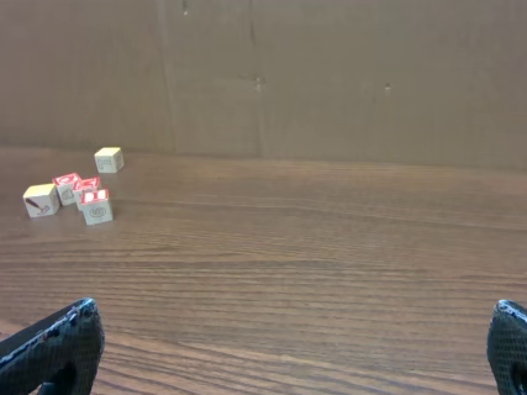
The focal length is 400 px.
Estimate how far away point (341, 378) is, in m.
0.289
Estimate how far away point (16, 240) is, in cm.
45.7
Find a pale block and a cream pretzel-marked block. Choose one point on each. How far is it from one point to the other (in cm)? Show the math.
Pale block: pixel (89, 184), depth ~ 51.2 cm
Cream pretzel-marked block: pixel (96, 209), depth ~ 48.0 cm
Offset in the image plane ~ 3.9 cm
Depth offset = 51.2 - 48.0 = 3.2 cm
Straight-line distance = sqrt(offset in the image plane**2 + depth offset**2) = sqrt(3.9**2 + 3.2**2) = 5.0 cm
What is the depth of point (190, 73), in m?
0.616
